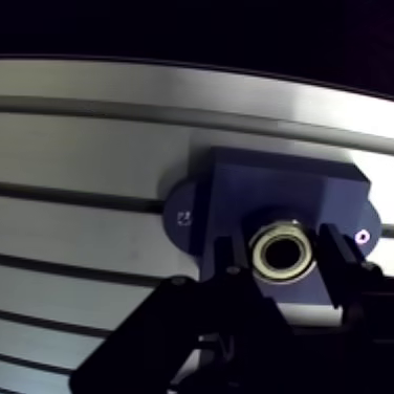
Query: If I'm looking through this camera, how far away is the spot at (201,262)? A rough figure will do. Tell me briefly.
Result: The depth at the spot at (201,262) is 20 cm.
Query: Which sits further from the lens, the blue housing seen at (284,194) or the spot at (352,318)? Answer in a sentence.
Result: Seen from the camera, of the spot at (352,318) and the blue housing seen at (284,194) the further one is the blue housing seen at (284,194).
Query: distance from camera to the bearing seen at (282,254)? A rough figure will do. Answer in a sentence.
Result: In camera coordinates, the bearing seen at (282,254) has a depth of 18 cm.
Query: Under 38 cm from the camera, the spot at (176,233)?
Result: Yes
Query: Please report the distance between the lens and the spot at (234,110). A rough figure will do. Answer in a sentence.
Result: The z-distance from the camera to the spot at (234,110) is 19 cm.
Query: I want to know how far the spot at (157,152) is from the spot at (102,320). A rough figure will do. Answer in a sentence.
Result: The distance from the spot at (157,152) to the spot at (102,320) is 12 cm.
